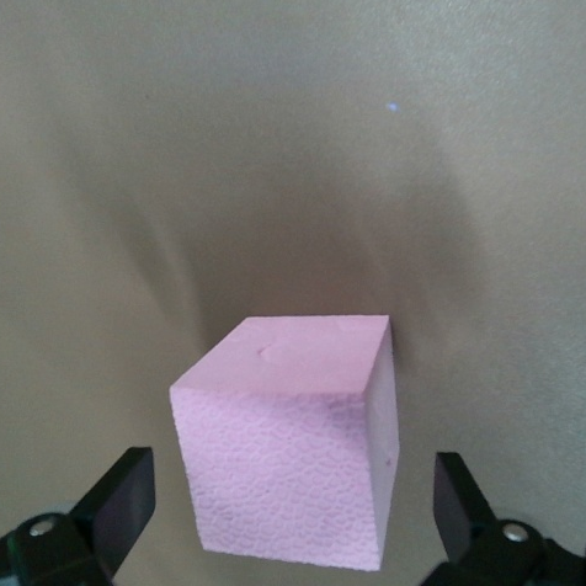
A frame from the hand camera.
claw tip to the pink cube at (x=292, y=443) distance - 3.4 cm
